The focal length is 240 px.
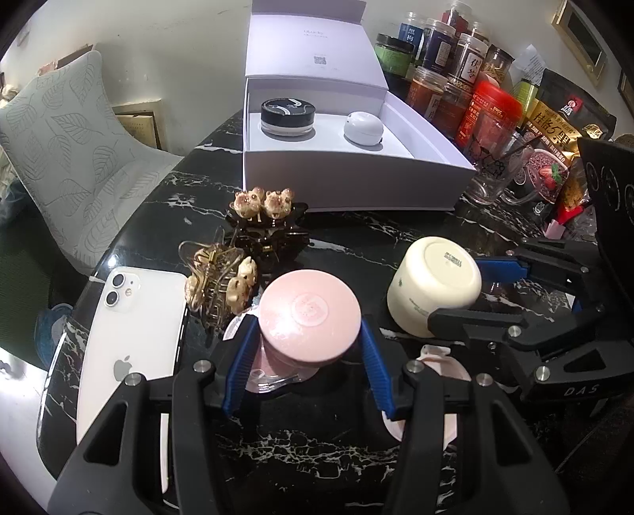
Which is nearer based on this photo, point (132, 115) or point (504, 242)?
point (504, 242)

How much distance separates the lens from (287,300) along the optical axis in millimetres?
117

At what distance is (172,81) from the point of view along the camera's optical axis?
1.716 feet

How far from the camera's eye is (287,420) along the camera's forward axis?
111 millimetres

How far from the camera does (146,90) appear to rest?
54.5 centimetres

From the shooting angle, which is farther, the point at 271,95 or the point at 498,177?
the point at 271,95

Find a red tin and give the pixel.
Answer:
[489,115]

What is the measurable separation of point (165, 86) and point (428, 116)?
0.759 meters

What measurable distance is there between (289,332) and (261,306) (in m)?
0.019

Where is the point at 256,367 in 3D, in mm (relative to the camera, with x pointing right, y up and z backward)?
(-28, -60, -117)

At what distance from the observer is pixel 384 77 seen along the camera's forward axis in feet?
1.046

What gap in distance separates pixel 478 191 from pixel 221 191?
0.996ft

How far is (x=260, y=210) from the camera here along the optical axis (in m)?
0.149

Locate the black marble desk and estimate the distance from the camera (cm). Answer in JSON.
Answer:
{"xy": [357, 246], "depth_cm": 19.0}

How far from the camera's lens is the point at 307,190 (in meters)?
0.184

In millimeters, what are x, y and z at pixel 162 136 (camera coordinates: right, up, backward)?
(-537, 425, -692)

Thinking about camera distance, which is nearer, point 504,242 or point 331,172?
point 331,172

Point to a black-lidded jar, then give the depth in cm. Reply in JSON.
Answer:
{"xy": [286, 117], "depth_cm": 24.6}

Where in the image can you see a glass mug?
[497, 174]

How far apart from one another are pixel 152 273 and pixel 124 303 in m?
0.030

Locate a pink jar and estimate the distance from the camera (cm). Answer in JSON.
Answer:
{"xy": [311, 317], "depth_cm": 11.2}

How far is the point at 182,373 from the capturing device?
0.225 feet

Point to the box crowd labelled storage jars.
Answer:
(444, 63)
